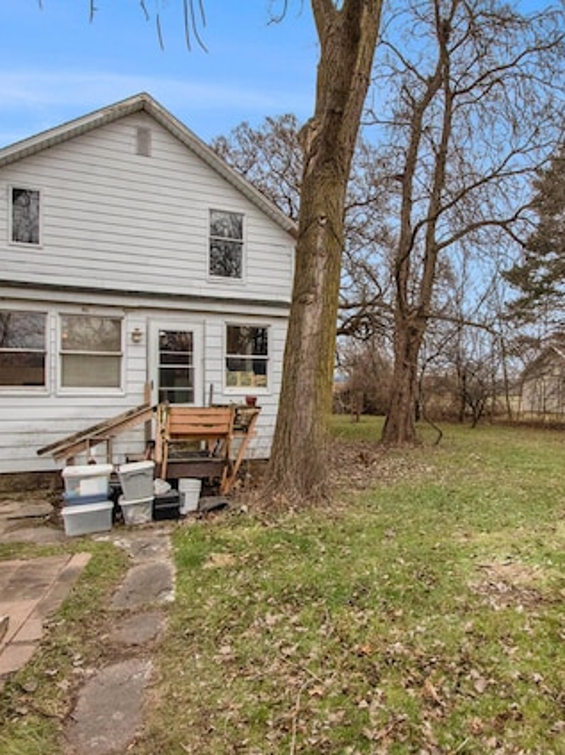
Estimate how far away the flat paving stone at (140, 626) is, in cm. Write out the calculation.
Opposite edges: (108, 638), (164, 620)
Physical span ≈ 41.5 cm
Span in pixels = √((164 − 108)² + (638 − 620)²) = 59 px
Focal length ≈ 530 px
Depth = focal length × physical span / span in pixels = 530 × 41.5 / 59 = 372.8 cm
